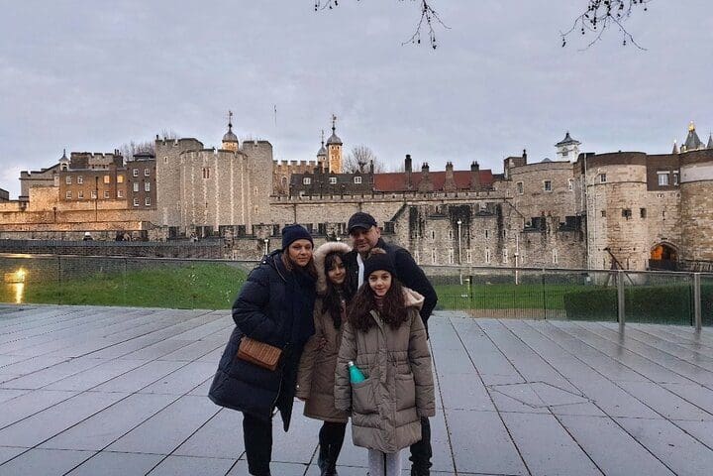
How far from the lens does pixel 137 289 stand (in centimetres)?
1095

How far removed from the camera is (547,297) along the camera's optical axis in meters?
9.98

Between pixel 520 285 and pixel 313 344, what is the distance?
26.7 ft

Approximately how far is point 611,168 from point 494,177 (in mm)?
17809

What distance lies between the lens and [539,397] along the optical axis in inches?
193

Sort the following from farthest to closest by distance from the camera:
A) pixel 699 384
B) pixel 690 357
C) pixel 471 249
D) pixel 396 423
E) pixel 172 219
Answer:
1. pixel 172 219
2. pixel 471 249
3. pixel 690 357
4. pixel 699 384
5. pixel 396 423

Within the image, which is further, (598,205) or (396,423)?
(598,205)

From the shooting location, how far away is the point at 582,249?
34438 mm

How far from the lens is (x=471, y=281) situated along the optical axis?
11000 mm

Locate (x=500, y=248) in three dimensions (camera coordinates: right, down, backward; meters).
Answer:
(9.50, 0.69, -33.88)

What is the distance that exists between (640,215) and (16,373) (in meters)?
37.6

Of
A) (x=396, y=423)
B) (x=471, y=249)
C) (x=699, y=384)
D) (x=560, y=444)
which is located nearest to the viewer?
(x=396, y=423)

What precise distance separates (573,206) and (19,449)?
47.6 m

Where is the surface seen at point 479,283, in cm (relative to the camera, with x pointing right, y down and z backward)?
(262, 96, -1094)

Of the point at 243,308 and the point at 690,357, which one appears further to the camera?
the point at 690,357

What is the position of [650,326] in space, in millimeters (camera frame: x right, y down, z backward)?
(5237, 1581, -9164)

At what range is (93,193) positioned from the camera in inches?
2643

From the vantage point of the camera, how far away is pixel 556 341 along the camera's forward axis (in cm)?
756

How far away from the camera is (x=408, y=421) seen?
9.43 ft

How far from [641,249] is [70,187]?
214 ft

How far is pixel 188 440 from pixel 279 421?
806 mm

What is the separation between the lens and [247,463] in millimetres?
3500

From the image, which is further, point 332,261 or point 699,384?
point 699,384
